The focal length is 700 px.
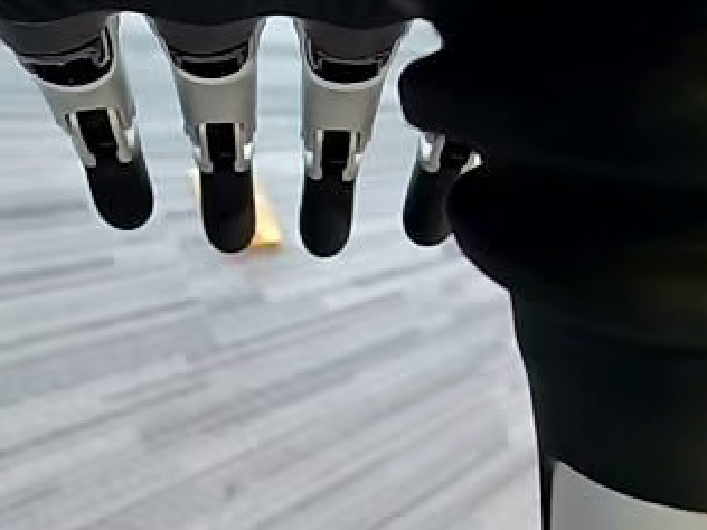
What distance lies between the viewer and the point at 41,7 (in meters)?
0.093

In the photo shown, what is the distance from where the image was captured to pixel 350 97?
0.155 meters

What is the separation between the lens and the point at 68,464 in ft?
2.088

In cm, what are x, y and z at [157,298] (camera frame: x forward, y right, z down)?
(79.3, -22.7, 3.8)

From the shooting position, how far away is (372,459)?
2.983ft

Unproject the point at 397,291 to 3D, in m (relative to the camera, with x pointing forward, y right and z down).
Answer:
(1.080, 0.064, 0.043)

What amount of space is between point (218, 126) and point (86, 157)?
0.031 m

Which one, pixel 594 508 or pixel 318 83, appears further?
pixel 318 83

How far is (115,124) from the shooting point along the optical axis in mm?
148

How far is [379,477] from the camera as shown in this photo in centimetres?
90.2

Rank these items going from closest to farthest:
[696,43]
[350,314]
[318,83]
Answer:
[696,43] → [318,83] → [350,314]

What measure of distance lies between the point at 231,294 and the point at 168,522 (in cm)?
30.0

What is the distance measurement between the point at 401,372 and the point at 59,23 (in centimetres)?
94.2

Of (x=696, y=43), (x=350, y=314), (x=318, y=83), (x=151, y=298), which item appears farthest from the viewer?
(x=350, y=314)

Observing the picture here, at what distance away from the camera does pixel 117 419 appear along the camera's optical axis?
2.275 feet

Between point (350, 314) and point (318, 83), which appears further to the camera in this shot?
point (350, 314)

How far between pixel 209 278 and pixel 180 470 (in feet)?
0.812

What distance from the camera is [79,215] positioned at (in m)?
0.768

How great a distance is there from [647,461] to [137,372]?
2.388ft

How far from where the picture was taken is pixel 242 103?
16.4cm

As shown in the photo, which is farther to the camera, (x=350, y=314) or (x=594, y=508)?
(x=350, y=314)

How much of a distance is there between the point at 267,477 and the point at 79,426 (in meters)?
0.232

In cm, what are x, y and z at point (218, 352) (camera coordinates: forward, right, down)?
(81.7, -16.2, 10.3)
